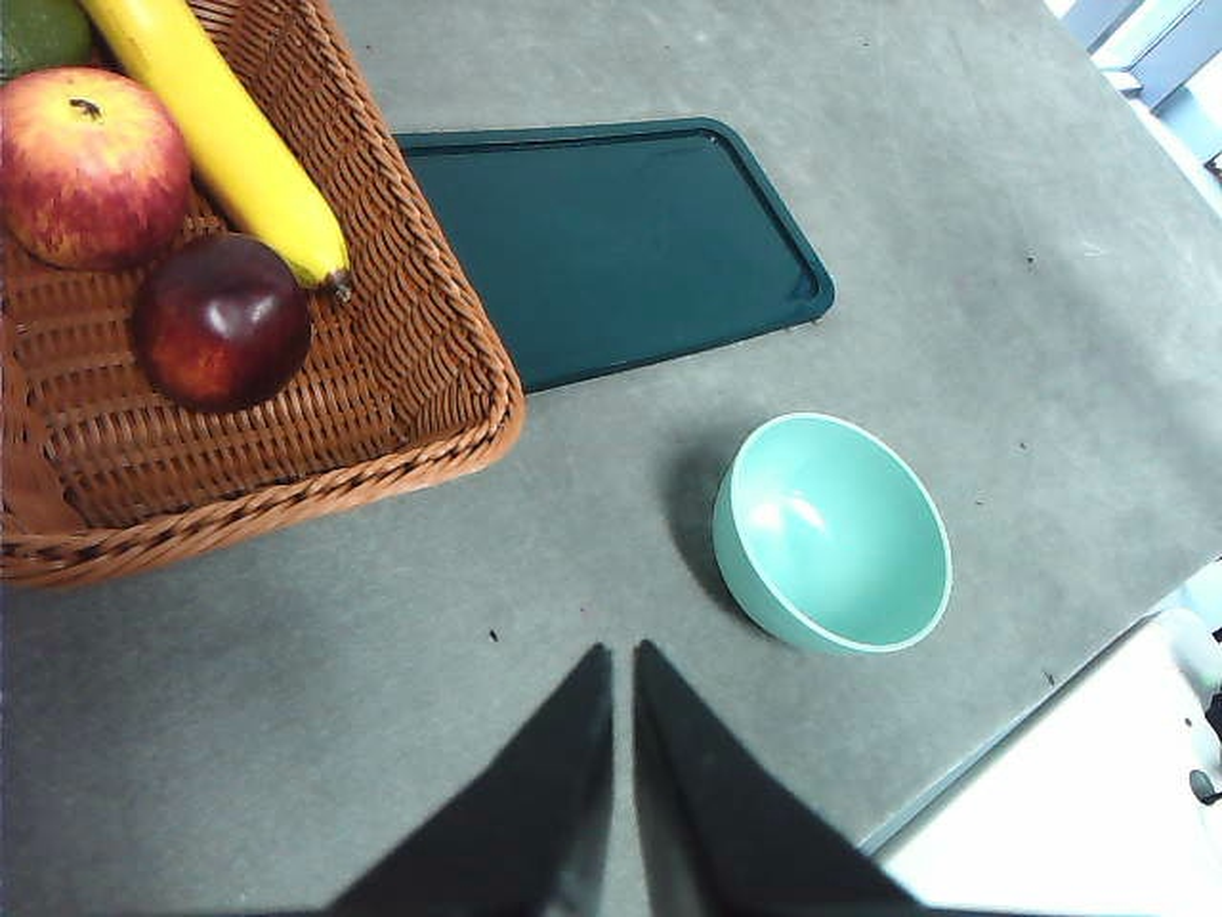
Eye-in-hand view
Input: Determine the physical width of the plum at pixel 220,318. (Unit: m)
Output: about 0.066 m
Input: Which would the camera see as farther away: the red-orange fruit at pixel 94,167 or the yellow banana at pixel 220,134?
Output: the yellow banana
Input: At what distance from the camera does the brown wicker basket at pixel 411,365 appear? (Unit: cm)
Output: about 38.0 cm
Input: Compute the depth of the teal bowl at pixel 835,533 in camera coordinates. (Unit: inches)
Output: about 18.1 in
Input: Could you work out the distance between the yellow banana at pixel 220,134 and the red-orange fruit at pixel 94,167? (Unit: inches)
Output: about 2.6 in
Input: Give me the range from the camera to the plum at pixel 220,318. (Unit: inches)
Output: about 12.2 in
